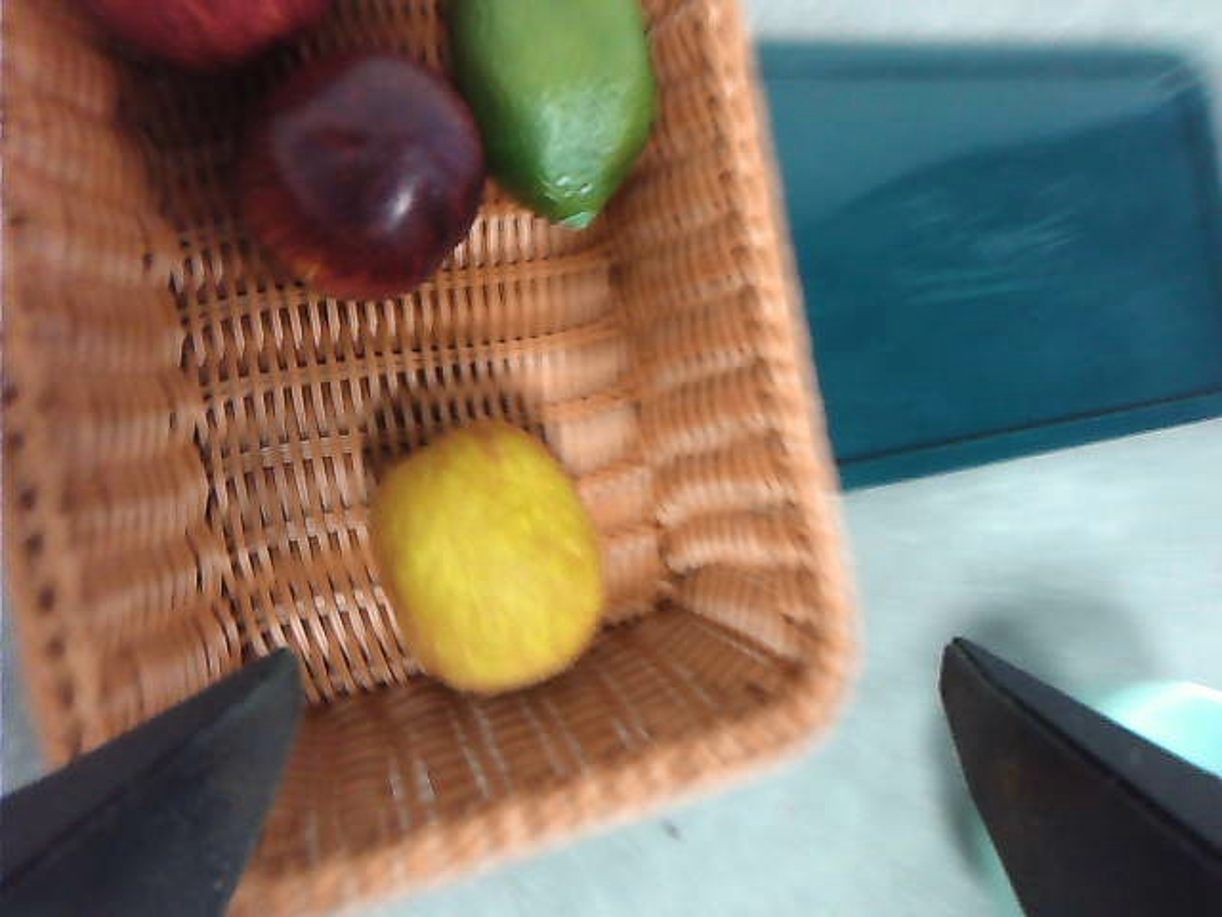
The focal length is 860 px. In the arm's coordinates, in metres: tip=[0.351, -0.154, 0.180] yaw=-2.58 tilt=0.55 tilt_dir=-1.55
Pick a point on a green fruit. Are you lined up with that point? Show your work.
Green fruit: pixel (554, 75)
Spot straight below the gripper: (508, 618)
Error right in the picture ≈ 0.010 m
Error up in the picture ≈ 0.141 m
Picture right, in the arm's axes = (cos(yaw), sin(yaw)) = (cos(-2.58), sin(-2.58)) = (-0.846, -0.533)
Picture up, in the arm's axes = (-sin(yaw), cos(yaw)) = (0.533, -0.846)
Move = error right · picture right + error up · picture up = 0.010 · (-0.846, -0.533) + 0.141 · (0.533, -0.846) = (0.067, -0.125) m
Target = tip + move = (0.351, -0.154) + (0.067, -0.125) = (0.418, -0.279) m
Length of the move = √(0.067² + (-0.125)²) = 0.142 m
Lined up (within 0.02 m)? 0.142 ≥ 0.02, so no
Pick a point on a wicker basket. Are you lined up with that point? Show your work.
Wicker basket: pixel (205, 411)
Spot straight below the gripper: (508, 618)
Error right in the picture ≈ -0.078 m
Error up in the picture ≈ 0.057 m
Picture right, in the arm's axes = (cos(yaw), sin(yaw)) = (cos(-2.58), sin(-2.58)) = (-0.846, -0.533)
Picture up, in the arm's axes = (-sin(yaw), cos(yaw)) = (0.533, -0.846)
Move = error right · picture right + error up · picture up = -0.078 · (-0.846, -0.533) + 0.057 · (0.533, -0.846) = (0.096, -0.007) m
Target = tip + move = (0.351, -0.154) + (0.096, -0.007) = (0.447, -0.161) m
Length of the move = √(0.096² + (-0.007)²) = 0.096 m
Lined up (within 0.02 m)? 0.096 ≥ 0.02, so no
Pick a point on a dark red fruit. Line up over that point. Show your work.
Dark red fruit: pixel (363, 157)
Spot straight below the gripper: (508, 618)
Error right in the picture ≈ -0.037 m
Error up in the picture ≈ 0.110 m
Picture right, in the arm's axes = (cos(yaw), sin(yaw)) = (cos(-2.58), sin(-2.58)) = (-0.846, -0.533)
Picture up, in the arm's axes = (-sin(yaw), cos(yaw)) = (0.533, -0.846)
Move = error right · picture right + error up · picture up = -0.037 · (-0.846, -0.533) + 0.110 · (0.533, -0.846) = (0.090, -0.073) m
Target = tip + move = (0.351, -0.154) + (0.090, -0.073) = (0.441, -0.227) m
Length of the move = √(0.090² + (-0.073)²) = 0.116 m
Lined up to begin with (within 0.02 m)? 0.116 ≥ 0.02, so no
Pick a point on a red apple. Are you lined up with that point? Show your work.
Red apple: pixel (193, 33)
Spot straight below the gripper: (508, 618)
Error right in the picture ≈ -0.077 m
Error up in the picture ≈ 0.142 m
Picture right, in the arm's axes = (cos(yaw), sin(yaw)) = (cos(-2.58), sin(-2.58)) = (-0.846, -0.533)
Picture up, in the arm's axes = (-sin(yaw), cos(yaw)) = (0.533, -0.846)
Move = error right · picture right + error up · picture up = -0.077 · (-0.846, -0.533) + 0.142 · (0.533, -0.846) = (0.141, -0.079) m
Target = tip + move = (0.351, -0.154) + (0.141, -0.079) = (0.492, -0.233) m
Length of the move = √(0.141² + (-0.079)²) = 0.162 m
Lined up (within 0.02 m)? 0.162 ≥ 0.02, so no
